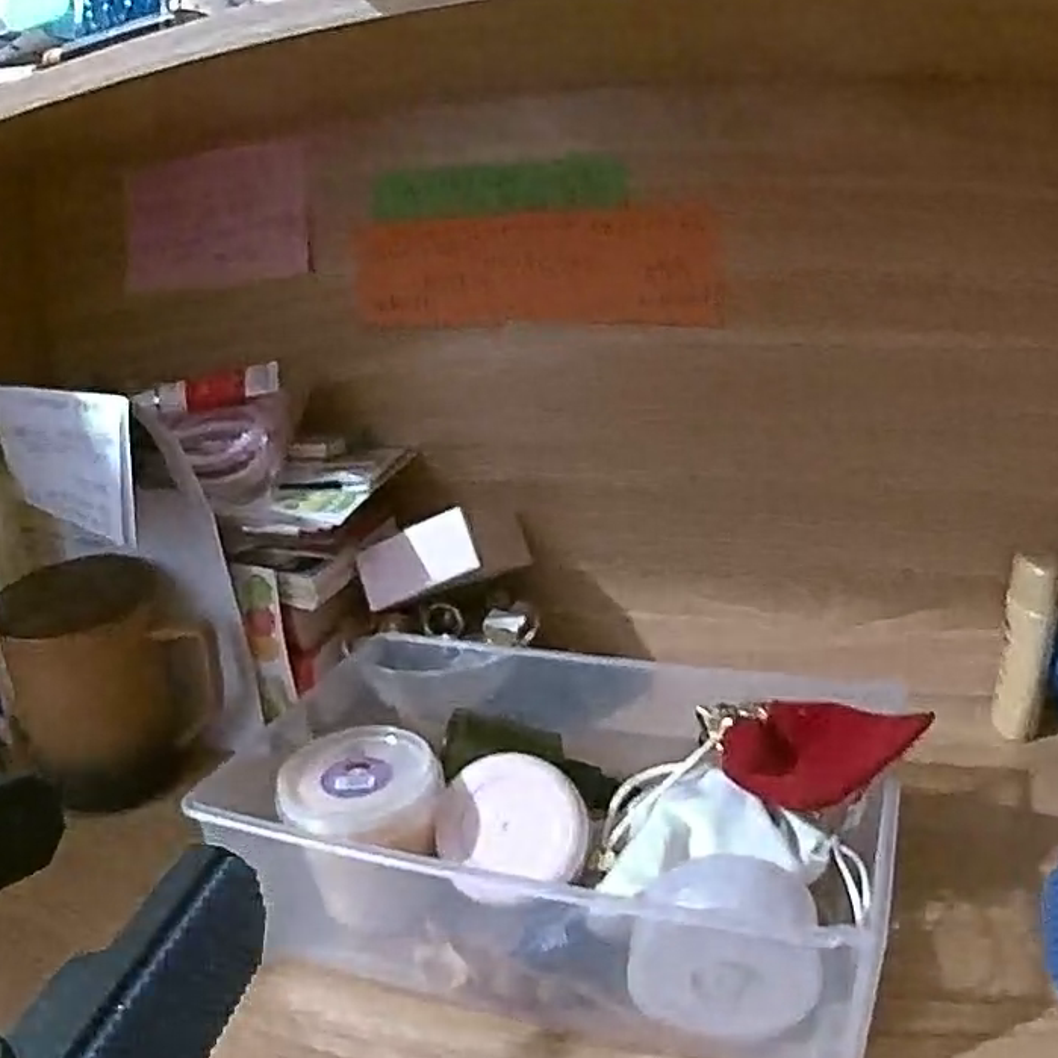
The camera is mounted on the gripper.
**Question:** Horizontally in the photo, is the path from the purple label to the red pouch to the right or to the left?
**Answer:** Right.

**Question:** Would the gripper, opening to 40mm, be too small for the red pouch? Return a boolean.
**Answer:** True

